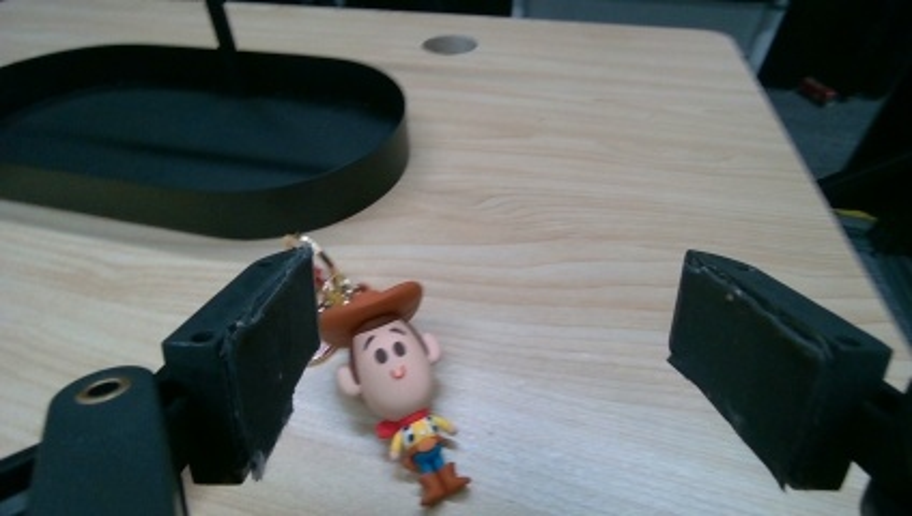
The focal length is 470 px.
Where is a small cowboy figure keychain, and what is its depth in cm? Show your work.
Pixel: (383, 375)
Endpoints: (337, 384), (440, 351)
Size in the image = √((440 - 337)² + (384 - 351)²) = 108 px
Actual size ≈ 3.6 cm
Depth = focal length · actual size / size in the image = 470 · 3.6 / 108 = 15.7 cm
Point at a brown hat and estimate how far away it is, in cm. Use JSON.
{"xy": [394, 302], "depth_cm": 15.8}
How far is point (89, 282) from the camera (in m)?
0.210
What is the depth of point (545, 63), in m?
0.388
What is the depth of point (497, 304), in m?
0.198
